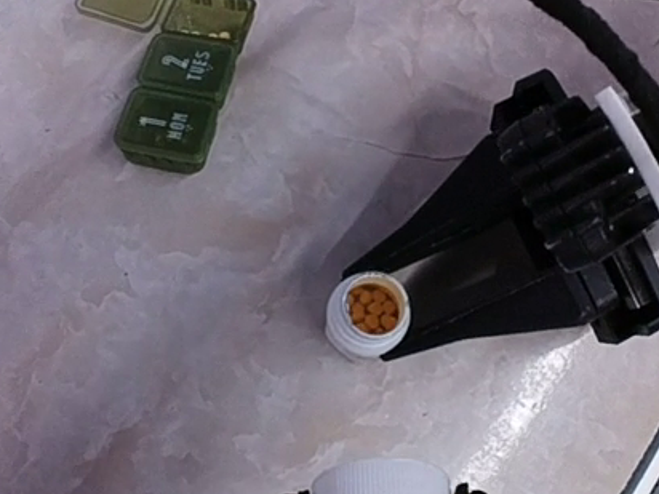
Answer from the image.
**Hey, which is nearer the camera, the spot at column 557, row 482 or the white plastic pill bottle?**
Going with the white plastic pill bottle.

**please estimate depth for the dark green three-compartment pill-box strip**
I'd estimate 8.9 inches.

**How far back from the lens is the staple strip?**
I can't tell, because I don't see any staple strip.

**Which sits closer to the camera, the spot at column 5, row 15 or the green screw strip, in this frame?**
I can't spot any green screw strip.

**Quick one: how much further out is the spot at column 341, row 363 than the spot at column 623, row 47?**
My estimate is 5.0 inches.

